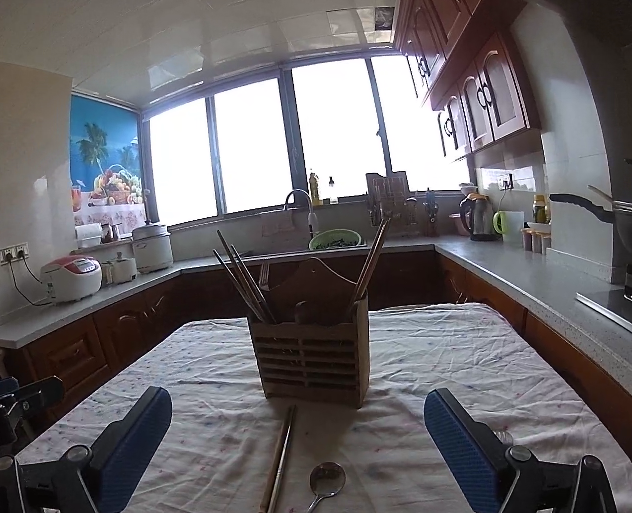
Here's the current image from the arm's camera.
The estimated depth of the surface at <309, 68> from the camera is 7.1 feet.
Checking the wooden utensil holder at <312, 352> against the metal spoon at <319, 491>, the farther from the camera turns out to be the wooden utensil holder.
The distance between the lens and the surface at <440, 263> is 4.5 feet.
